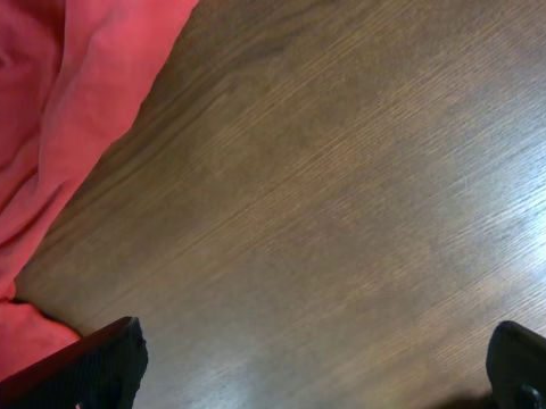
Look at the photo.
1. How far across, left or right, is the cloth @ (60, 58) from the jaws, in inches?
left 7.5 inches
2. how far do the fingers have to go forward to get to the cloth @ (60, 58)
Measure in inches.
8.5 inches
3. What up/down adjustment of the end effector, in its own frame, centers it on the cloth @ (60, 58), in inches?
up 2.2 inches
